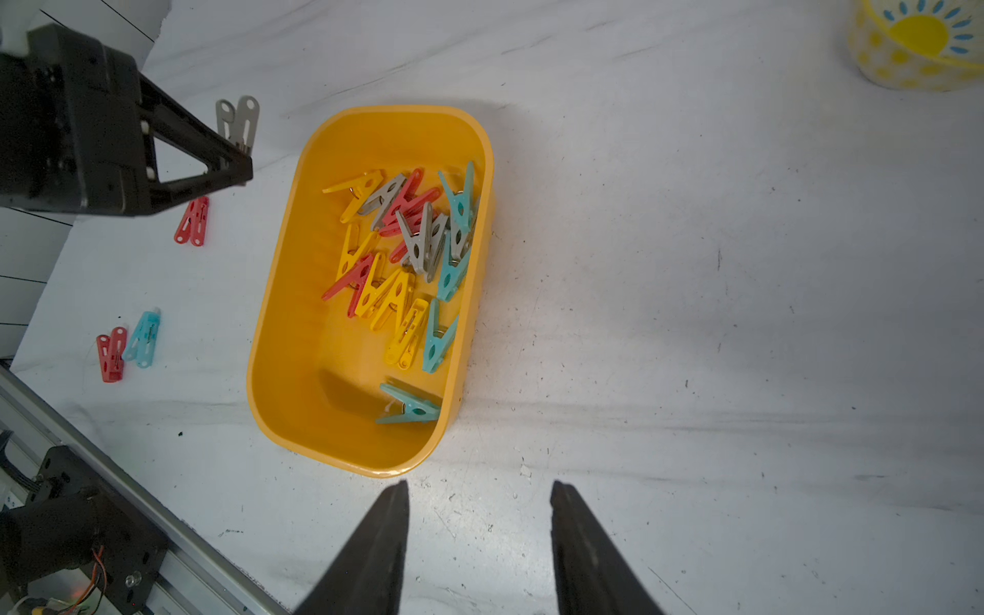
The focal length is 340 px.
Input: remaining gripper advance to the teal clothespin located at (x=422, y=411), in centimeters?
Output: ~15.0 centimeters
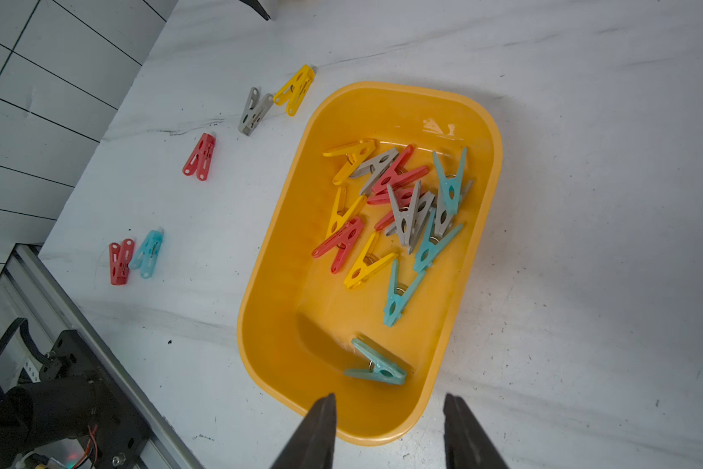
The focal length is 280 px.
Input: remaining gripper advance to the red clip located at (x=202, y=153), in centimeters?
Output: ~30.6 centimeters
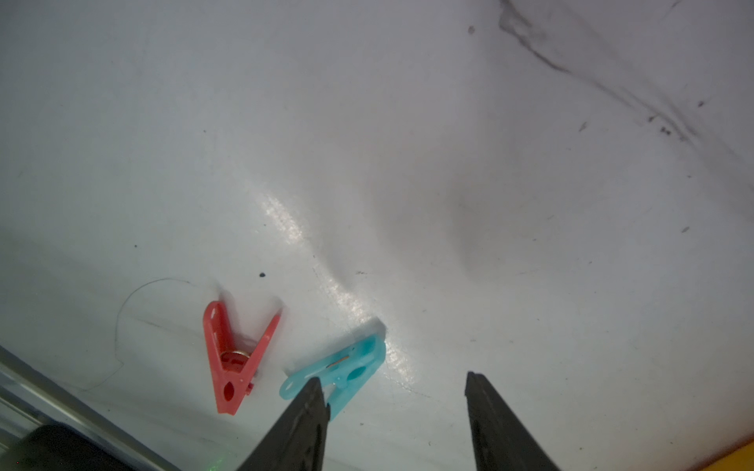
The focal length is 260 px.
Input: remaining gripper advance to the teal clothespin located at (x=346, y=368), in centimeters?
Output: ~2.9 centimeters
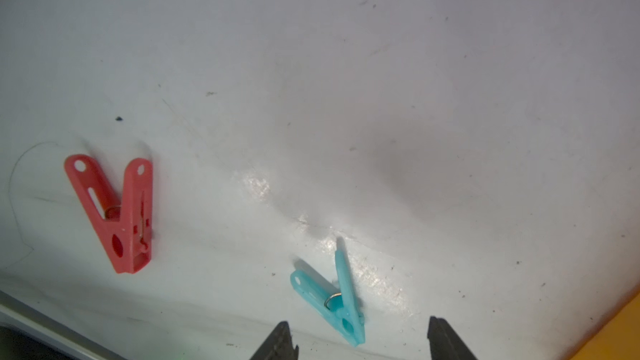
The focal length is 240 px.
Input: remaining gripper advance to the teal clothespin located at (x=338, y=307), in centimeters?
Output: ~3.4 centimeters
